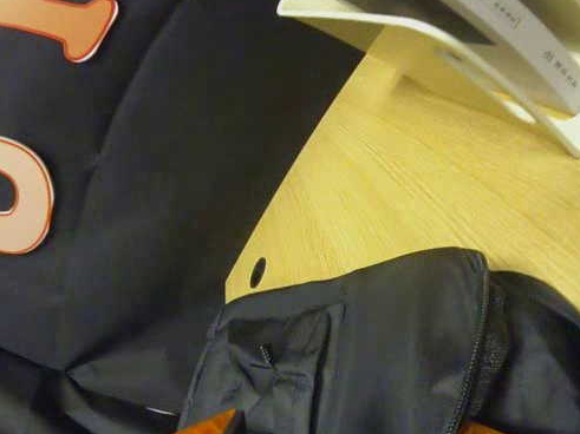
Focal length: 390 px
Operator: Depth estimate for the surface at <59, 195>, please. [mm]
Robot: around 623 millimeters
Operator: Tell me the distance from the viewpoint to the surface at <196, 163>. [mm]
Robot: around 666 millimeters
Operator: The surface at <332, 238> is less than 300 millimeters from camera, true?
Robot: nope
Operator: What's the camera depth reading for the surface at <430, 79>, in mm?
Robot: around 304 millimeters
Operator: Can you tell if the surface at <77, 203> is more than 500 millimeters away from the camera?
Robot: yep
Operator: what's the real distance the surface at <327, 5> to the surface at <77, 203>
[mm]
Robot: around 577 millimeters
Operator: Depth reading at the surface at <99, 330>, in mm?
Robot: around 827 millimeters
